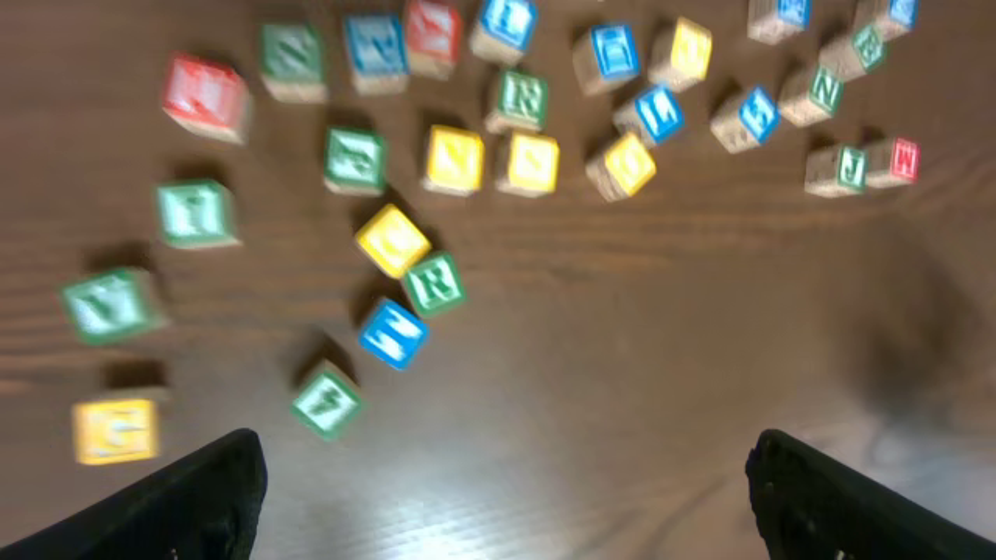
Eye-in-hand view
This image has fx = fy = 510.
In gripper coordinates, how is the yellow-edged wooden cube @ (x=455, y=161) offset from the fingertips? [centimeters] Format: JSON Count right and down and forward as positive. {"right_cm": -2.7, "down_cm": -0.4, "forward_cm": 23.0}
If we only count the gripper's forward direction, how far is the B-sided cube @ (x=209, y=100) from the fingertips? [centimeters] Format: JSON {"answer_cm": 20.3}
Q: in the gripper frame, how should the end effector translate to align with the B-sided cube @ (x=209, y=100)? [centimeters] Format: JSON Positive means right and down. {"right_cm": -15.1, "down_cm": -4.2}
